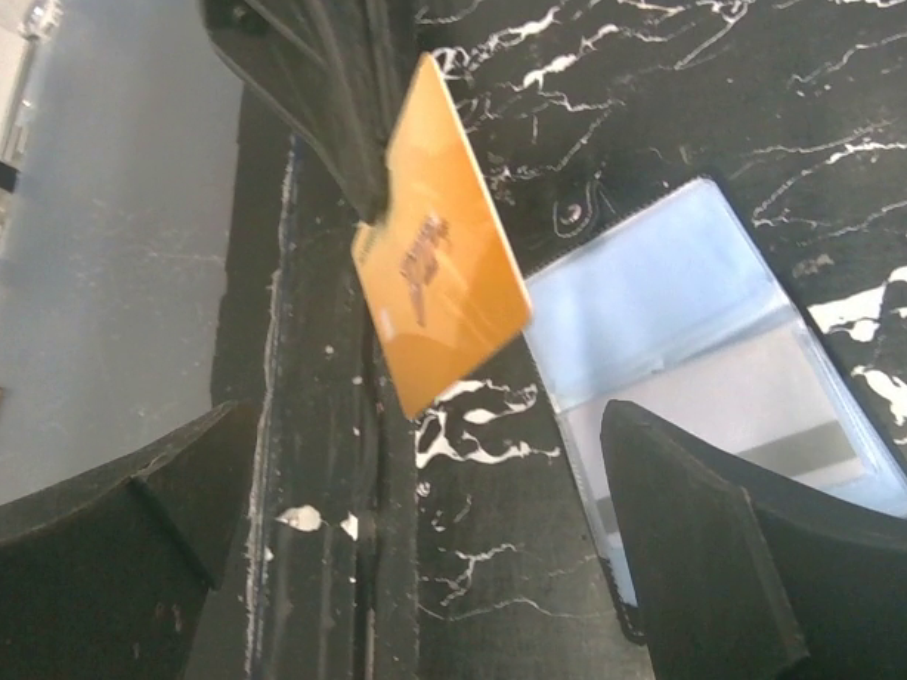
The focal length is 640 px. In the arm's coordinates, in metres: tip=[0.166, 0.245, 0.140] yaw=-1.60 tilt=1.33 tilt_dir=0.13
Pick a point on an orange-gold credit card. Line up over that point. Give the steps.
Orange-gold credit card: pixel (436, 265)
Spot straight below the gripper: (603, 490)
Gap right in the image ≈ 0.016 m, ignoring height (the point only appears left of the landing spot because of the viewpoint)
Gap up in the image ≈ 0.023 m
Image right, in the arm's axes = (cos(yaw), sin(yaw)) = (cos(-1.60), sin(-1.60)) = (-0.029, -1.000)
Image up, in the arm's axes = (-sin(yaw), cos(yaw)) = (1.000, -0.029)
Move = gap right × image right + gap up × image up = 0.016 × (-0.029, -1.000) + 0.023 × (1.000, -0.029) = (0.023, -0.017) m
Goal = tip + move = (0.166, 0.245) + (0.023, -0.017) = (0.189, 0.228) m
Distance to move = √(0.023² + (-0.017)²) = 0.029 m
Already lined up (within 0.02 m)? 0.029 ≥ 0.02, so no
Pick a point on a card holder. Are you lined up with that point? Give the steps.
Card holder: pixel (666, 328)
Spot straight below the gripper: (603, 490)
Gap right in the image ≈ 0.035 m
Gap up in the image ≈ 0.056 m
Image right, in the arm's axes = (cos(yaw), sin(yaw)) = (cos(-1.60), sin(-1.60)) = (-0.029, -1.000)
Image up, in the arm's axes = (-sin(yaw), cos(yaw)) = (1.000, -0.029)
Move = gap right × image right + gap up × image up = 0.035 × (-0.029, -1.000) + 0.056 × (1.000, -0.029) = (0.055, -0.037) m
Goal = tip + move = (0.166, 0.245) + (0.055, -0.037) = (0.221, 0.208) m
Distance to move = √(0.055² + (-0.037)²) = 0.066 m
Lined up (within 0.02 m)? 0.066 ≥ 0.02, so no
